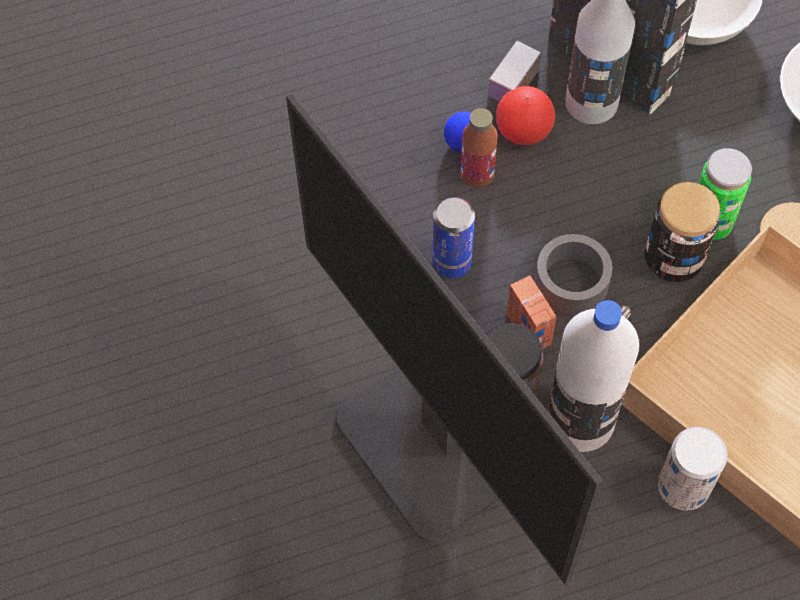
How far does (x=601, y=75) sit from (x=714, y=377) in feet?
1.433

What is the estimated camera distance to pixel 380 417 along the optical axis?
1.898 metres

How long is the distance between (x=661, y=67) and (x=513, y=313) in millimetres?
402

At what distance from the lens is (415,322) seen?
1.616 metres

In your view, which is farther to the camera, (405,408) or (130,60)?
(130,60)

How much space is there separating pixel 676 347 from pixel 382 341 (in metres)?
0.416

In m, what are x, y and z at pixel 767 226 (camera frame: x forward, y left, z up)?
(1.949, -0.486, 0.097)

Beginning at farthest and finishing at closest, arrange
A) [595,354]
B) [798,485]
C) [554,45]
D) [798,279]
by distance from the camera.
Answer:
[554,45]
[798,279]
[798,485]
[595,354]

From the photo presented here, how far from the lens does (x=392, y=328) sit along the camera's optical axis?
5.633ft

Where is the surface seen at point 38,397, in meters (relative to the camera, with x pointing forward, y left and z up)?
(1.927, 0.473, -0.128)

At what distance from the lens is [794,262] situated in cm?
196.7

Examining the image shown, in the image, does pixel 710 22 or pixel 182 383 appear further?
pixel 710 22

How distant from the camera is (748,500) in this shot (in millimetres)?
1836

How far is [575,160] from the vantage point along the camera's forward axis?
208.4 cm

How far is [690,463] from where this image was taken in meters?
1.746

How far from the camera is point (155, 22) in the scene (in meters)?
2.202

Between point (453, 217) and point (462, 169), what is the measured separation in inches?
7.04
